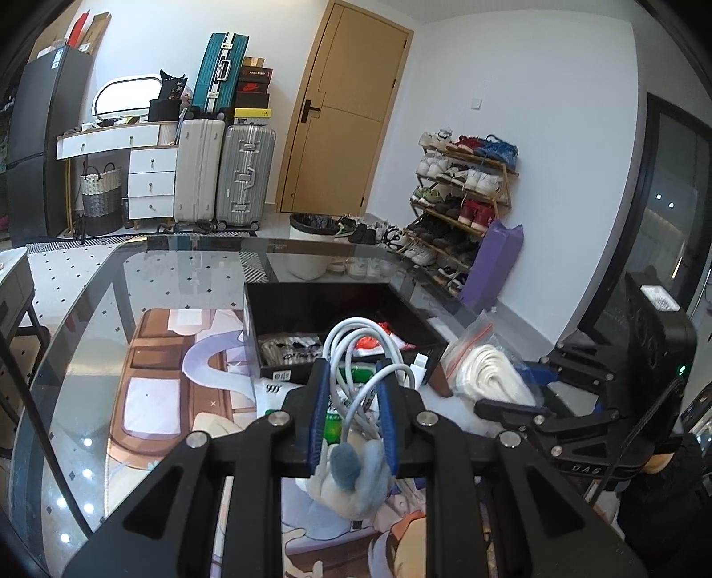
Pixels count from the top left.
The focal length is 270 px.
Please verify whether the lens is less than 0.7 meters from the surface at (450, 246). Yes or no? no
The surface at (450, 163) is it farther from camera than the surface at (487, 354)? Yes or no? yes
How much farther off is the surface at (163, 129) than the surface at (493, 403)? 1.00 meters
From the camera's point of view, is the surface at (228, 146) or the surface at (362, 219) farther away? the surface at (362, 219)
